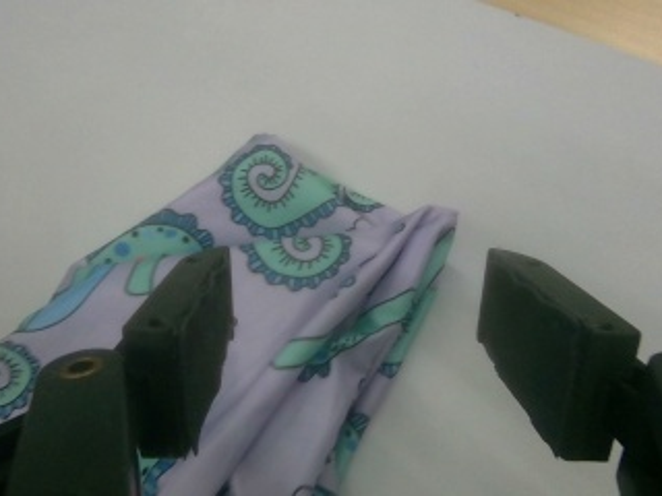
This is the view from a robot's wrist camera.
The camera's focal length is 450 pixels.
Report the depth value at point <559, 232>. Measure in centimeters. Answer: 18.9
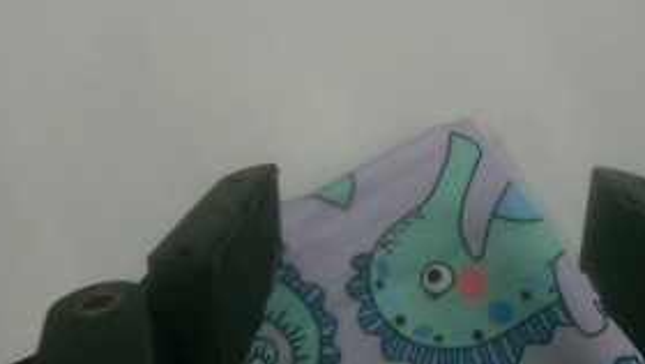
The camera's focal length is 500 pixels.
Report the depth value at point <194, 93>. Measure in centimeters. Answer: 18.4
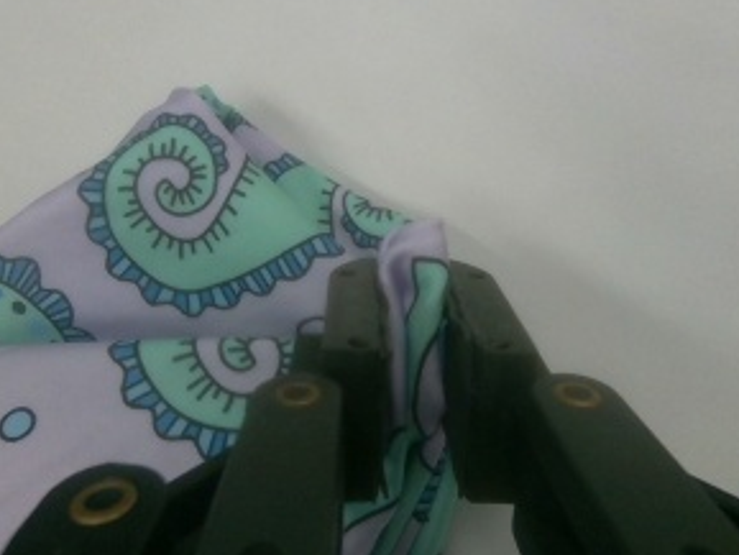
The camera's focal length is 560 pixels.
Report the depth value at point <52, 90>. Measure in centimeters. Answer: 17.1
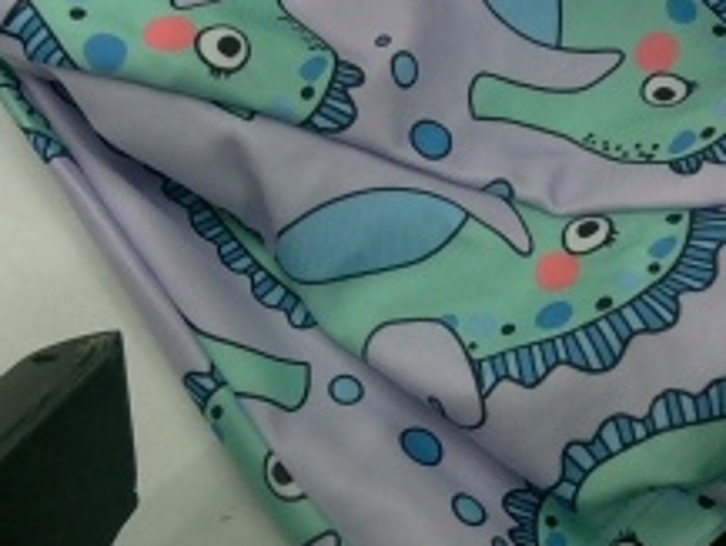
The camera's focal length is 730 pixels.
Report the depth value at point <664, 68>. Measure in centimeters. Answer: 14.6
